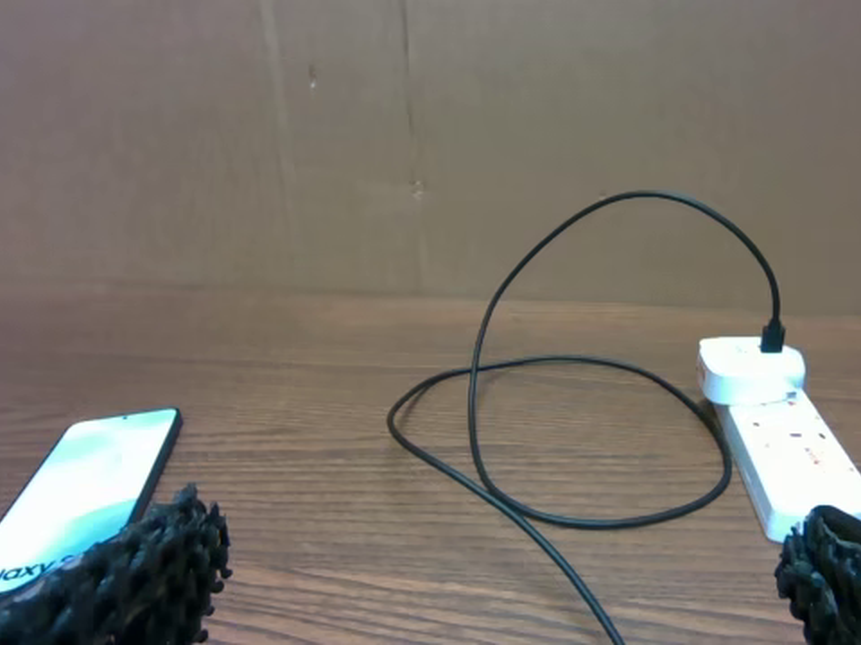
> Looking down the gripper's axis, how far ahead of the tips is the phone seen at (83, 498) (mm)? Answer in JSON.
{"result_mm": 201}
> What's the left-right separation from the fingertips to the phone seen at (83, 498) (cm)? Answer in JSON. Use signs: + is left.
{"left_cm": 26.7}
